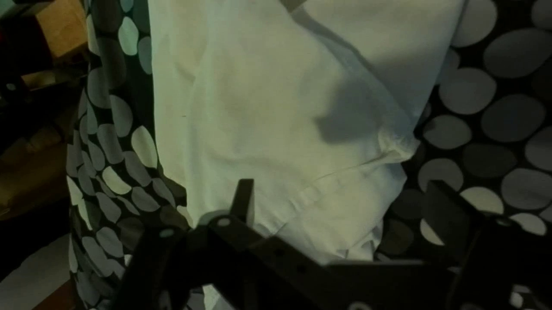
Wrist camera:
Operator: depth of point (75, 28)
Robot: Around 34.1 cm.
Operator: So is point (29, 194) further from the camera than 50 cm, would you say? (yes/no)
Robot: Yes.
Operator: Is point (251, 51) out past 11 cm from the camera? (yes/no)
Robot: Yes.
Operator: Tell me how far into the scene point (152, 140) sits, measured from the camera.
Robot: Around 31.1 cm.
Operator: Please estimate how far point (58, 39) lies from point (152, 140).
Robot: Around 17.7 cm.
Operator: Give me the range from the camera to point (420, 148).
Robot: Around 22.5 cm.
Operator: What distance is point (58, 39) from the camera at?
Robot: Around 35.8 cm.
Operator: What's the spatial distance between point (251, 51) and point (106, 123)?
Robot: Around 21.7 cm.
